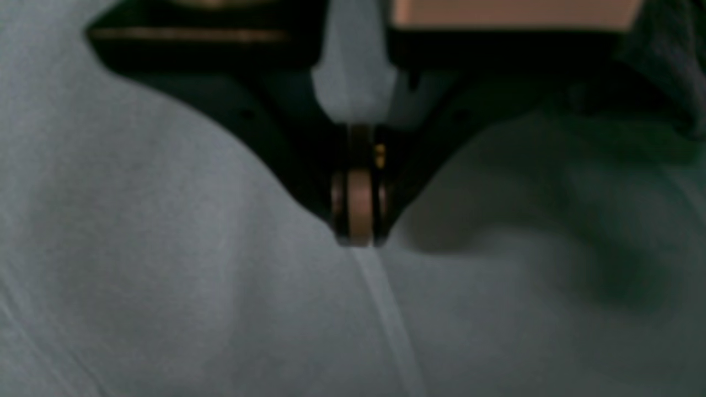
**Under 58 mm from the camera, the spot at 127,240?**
No

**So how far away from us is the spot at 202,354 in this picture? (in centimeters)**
14.5 cm

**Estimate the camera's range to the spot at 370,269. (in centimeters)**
16.2 cm

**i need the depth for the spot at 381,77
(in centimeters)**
15.2 cm

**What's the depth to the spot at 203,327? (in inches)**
5.7 in

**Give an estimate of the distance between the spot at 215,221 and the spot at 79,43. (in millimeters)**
90 mm

